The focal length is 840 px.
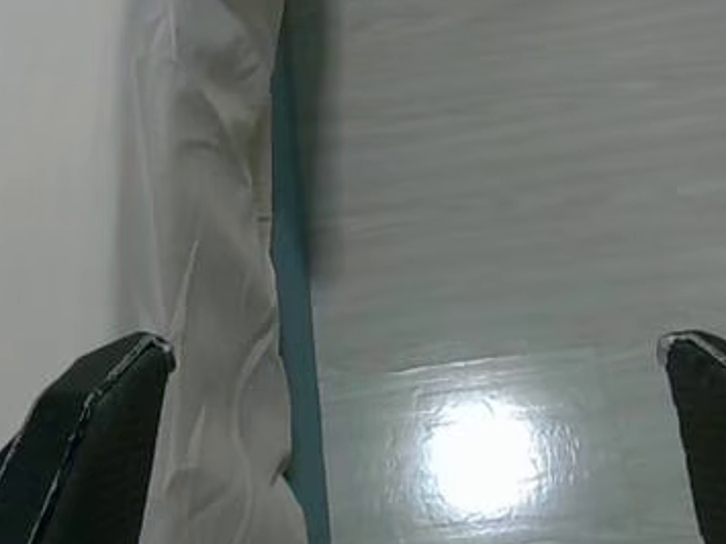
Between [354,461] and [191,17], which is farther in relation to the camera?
[354,461]

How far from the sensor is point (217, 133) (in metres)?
0.56

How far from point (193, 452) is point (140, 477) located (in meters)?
0.36

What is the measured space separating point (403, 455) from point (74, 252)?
0.49 meters

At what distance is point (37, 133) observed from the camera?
470 millimetres

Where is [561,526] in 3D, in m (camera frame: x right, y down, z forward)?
(0.188, 0.241, 0.800)

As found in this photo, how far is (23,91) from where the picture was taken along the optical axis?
1.578ft

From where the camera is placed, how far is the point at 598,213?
3.051 ft

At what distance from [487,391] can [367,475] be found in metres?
0.15

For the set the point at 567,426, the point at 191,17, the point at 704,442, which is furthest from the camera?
the point at 567,426

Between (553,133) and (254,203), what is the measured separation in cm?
44.0

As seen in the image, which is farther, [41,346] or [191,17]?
[191,17]

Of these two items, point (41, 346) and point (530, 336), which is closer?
point (41, 346)

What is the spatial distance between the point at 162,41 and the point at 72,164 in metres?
0.10

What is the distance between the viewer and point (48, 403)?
8.6 cm

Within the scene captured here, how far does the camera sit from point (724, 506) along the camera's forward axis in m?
0.10

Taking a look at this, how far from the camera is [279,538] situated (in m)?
0.53

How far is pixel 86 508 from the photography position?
3.18 inches

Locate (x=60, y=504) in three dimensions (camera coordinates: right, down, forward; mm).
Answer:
(-27, 21, 75)

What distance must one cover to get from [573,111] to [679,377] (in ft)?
3.06

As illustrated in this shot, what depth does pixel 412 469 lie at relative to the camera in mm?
841

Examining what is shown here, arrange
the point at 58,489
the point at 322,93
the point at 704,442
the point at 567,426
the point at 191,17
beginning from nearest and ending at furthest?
the point at 58,489
the point at 704,442
the point at 191,17
the point at 567,426
the point at 322,93

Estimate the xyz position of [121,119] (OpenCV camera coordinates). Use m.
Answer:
(-0.132, -0.084, 0.465)
